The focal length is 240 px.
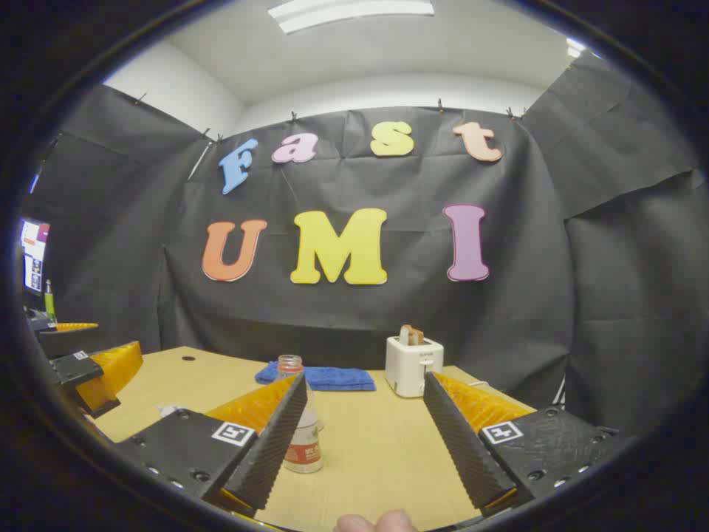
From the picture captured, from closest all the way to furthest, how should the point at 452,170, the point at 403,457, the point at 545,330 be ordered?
the point at 403,457, the point at 545,330, the point at 452,170

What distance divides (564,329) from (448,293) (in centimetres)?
53.8

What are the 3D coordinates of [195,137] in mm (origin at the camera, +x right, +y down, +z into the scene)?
(-1088, -1039, 1173)

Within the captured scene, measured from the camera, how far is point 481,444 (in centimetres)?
5.4

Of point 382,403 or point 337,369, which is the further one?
point 337,369

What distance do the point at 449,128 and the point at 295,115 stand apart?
91.8cm

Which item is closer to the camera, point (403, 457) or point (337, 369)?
point (403, 457)

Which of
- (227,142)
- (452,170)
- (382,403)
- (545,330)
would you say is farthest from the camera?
(227,142)

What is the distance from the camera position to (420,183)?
937mm

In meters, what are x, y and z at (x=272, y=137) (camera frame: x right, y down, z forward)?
(-0.482, -0.876, 1.193)

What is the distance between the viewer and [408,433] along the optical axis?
0.35 m

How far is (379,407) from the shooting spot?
48.5 cm

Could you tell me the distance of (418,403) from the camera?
504mm

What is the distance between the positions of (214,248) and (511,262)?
50.22 inches

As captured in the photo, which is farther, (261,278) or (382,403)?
(261,278)

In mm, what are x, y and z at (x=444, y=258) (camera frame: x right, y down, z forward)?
(323, -35, 838)

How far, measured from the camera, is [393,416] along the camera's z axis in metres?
0.43

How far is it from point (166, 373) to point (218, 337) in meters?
0.41

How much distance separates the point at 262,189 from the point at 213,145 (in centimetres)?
78.3

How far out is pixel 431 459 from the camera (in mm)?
249

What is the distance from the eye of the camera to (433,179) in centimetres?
92.7

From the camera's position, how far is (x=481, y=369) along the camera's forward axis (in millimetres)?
729

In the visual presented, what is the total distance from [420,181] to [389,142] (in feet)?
1.02
